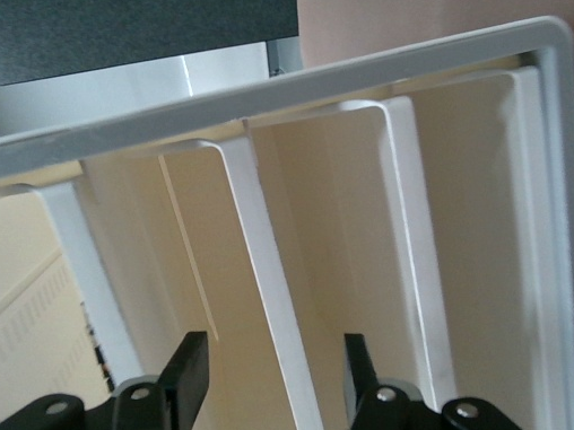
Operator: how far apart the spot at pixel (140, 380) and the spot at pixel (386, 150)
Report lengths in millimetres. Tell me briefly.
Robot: ~128 millimetres
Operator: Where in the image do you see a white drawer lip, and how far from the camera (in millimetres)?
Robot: (268, 291), 182 millimetres
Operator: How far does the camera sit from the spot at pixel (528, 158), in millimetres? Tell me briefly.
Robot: 205 millimetres or so.
